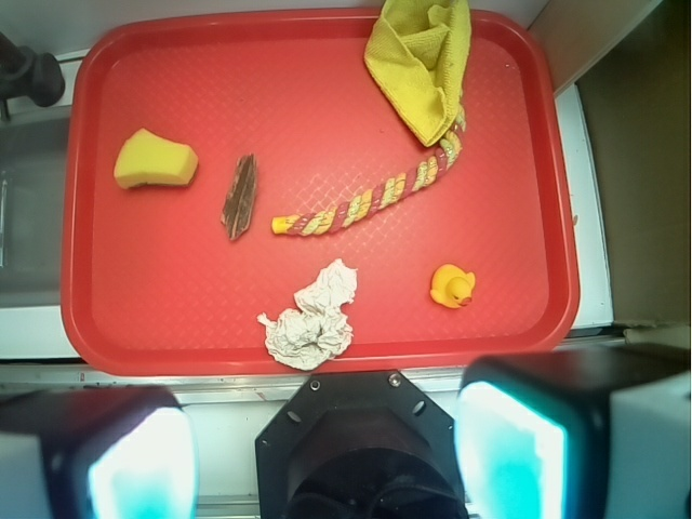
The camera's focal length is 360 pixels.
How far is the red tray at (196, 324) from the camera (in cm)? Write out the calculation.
Actual size ≈ 42.3 cm
Edge pixels: (65, 202), (565, 180)
Size in pixels = √((565 − 65)² + (202 − 180)²) = 500 px
Distance from the camera = focal length × actual size ÷ size in pixels = 360 × 42.3 ÷ 500 = 30.5 cm
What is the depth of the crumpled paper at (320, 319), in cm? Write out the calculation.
Actual size ≈ 8.0 cm
Edge pixels: (271, 355), (355, 294)
Size in pixels = √((355 − 271)² + (355 − 294)²) = 104 px
Distance from the camera = focal length × actual size ÷ size in pixels = 360 × 8.0 ÷ 104 = 27.7 cm
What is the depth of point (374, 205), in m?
0.28
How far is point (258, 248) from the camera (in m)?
0.29
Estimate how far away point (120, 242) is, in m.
0.29
